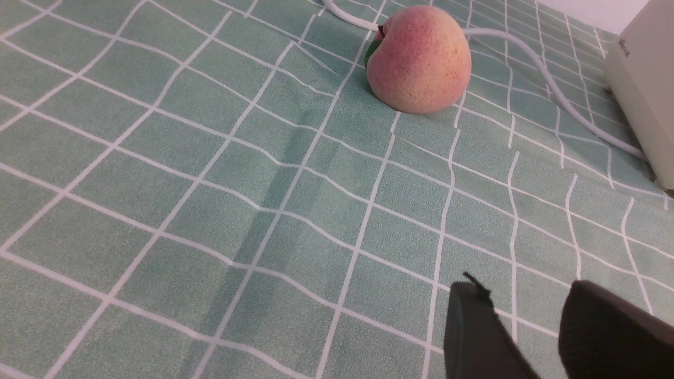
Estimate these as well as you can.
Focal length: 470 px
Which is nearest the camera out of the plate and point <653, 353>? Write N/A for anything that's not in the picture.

N/A

Which one is less deep in the scene, point <482, 342> or the peach? Write N/A for anything that's not in the picture.

Point <482, 342>.

